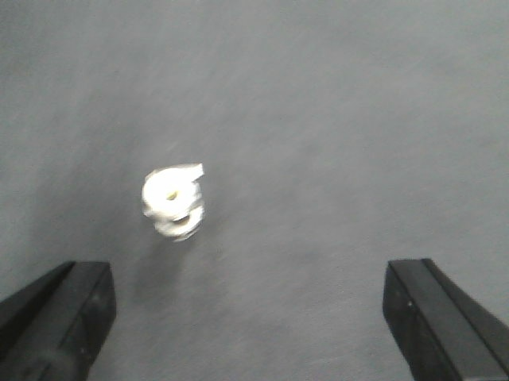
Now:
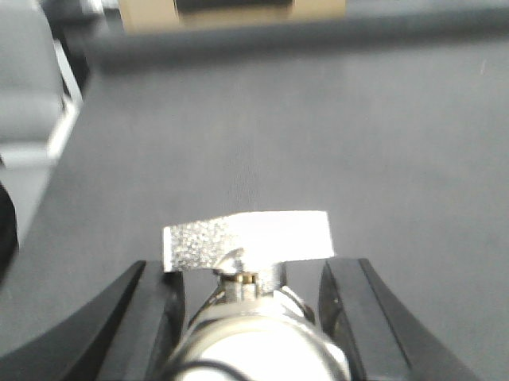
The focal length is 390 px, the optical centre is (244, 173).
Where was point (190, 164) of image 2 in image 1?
[166, 14]
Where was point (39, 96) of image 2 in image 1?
out of view
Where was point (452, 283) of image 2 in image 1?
[436, 186]
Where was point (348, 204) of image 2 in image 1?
[344, 87]
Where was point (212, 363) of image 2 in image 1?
out of view
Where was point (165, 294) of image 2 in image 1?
on the gripper
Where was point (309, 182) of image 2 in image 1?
[305, 56]
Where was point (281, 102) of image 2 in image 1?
out of view
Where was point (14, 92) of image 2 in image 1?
out of view
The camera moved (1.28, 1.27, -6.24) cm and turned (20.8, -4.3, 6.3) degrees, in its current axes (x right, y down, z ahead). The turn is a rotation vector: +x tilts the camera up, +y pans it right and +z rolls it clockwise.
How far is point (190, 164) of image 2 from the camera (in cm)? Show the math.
Match in image 1: (166, 14)
Lens distortion: small
With the camera's turn undone = (166, 14) rotated by (-20.8, 4.3, -6.3) degrees = (193, 171)
Disparity in y = 171 − 164 = 7 px, too small to triangulate
Depth by eye ≈ 63.3 cm
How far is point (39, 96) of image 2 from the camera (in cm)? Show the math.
Match in image 1: out of view, so can't triangulate
Depth by eye ≈ 108.4 cm
